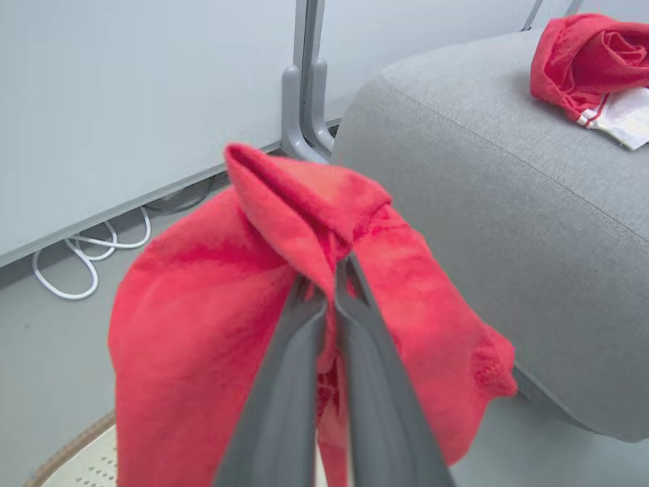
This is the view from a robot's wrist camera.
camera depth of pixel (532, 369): 15.5in
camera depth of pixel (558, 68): 13.4in
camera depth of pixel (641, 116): 12.3in
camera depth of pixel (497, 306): 15.5in
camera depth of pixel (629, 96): 12.8in
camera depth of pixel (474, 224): 14.7in
